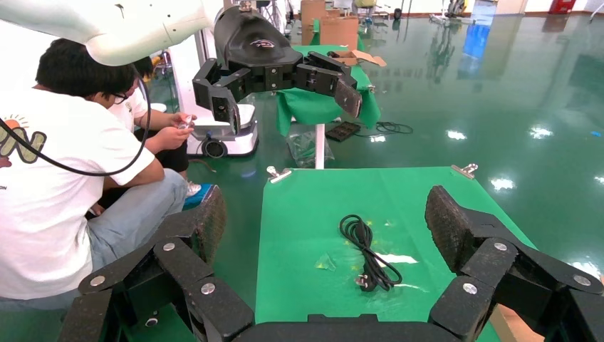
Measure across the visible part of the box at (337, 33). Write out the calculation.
Real size ≈ 29.2 cm
Edges: (320, 33), (357, 33)
Size in pixels = 357 - 320 = 37 px
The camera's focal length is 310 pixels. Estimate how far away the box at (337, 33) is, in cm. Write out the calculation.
Depth = focal length * real size / size in pixels = 310 * 29.2 / 37 = 244.6 cm
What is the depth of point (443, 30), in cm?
513.7
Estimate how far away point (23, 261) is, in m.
0.77
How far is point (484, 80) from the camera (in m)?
3.56
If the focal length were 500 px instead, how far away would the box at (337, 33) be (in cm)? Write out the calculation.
Depth = focal length * real size / size in pixels = 500 * 29.2 / 37 = 394.6 cm
